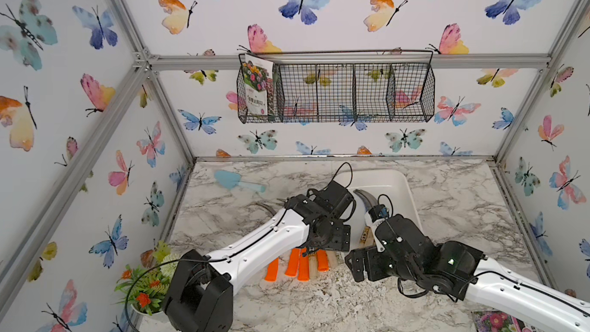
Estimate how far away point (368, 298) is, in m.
0.90
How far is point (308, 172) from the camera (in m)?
1.20
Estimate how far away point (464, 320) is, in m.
0.86
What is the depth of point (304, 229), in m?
0.57
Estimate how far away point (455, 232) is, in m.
1.03
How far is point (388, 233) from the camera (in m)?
0.56
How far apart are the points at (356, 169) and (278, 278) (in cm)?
50.2
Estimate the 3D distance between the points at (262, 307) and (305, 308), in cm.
11.8
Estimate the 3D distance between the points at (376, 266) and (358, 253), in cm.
4.4
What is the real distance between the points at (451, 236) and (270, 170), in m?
0.67
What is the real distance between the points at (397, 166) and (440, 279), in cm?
74.7
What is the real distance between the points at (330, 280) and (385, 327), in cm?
19.4
